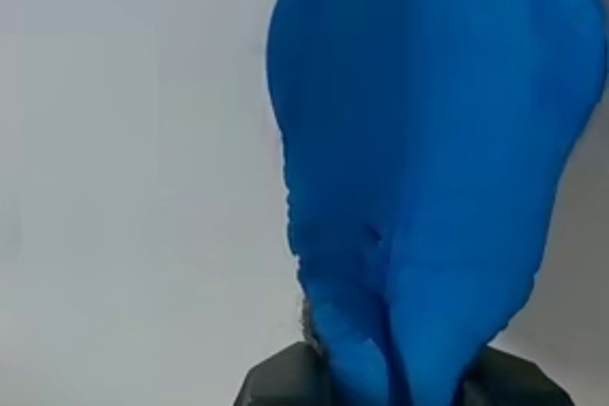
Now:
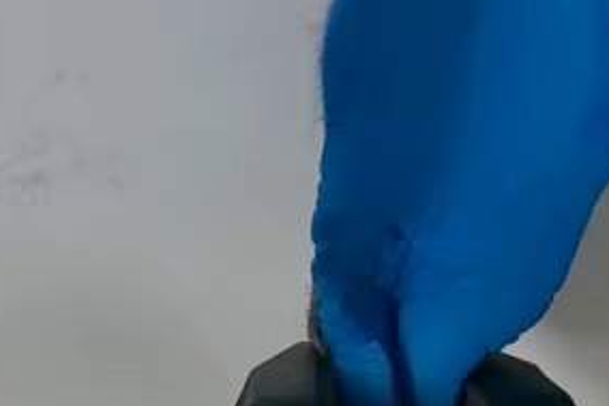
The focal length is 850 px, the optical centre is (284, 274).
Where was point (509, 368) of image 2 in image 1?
on the gripper
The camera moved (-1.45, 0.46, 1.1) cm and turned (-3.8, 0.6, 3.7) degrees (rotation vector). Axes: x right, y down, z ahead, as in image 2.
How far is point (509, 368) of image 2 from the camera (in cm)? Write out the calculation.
Match in image 1: it moves with the camera, so can't triangulate
Depth by eye ≈ 8.4 cm
